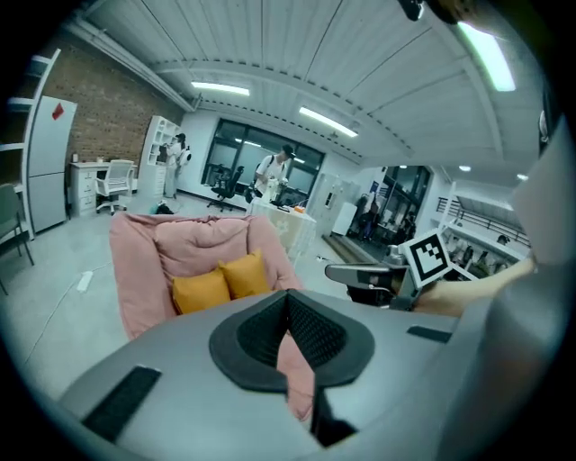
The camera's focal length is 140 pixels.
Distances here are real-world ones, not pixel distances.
The spot at (189, 126) and the spot at (210, 146) are 2.9 ft apart.
Ranking the spot at (175, 170) and the spot at (210, 146) by depth, the farther comes out as the spot at (210, 146).
The range from the camera to the spot at (189, 126) is 9.2 ft.
The camera sees the spot at (194, 292) at a depth of 1.0 ft.
